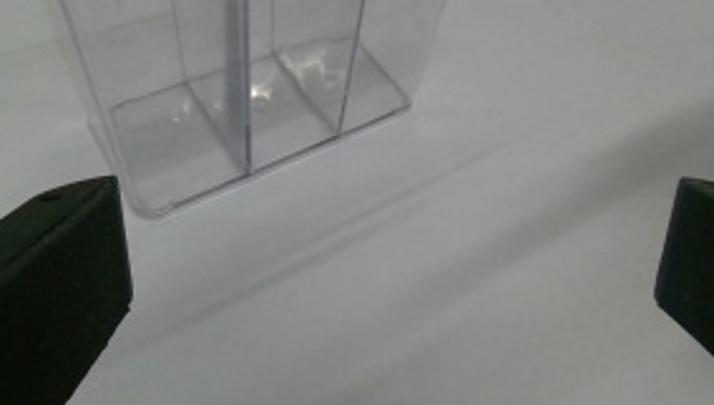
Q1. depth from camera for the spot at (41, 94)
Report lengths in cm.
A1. Roughly 21.8 cm

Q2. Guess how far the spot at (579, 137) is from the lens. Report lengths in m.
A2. Roughly 0.249 m

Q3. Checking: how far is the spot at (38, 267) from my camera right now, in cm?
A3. Roughly 6.6 cm

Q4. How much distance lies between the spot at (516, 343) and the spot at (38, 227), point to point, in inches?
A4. Roughly 6.2 in

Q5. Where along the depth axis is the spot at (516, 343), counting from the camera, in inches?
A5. Roughly 7.4 in

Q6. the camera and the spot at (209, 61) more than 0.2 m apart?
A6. No

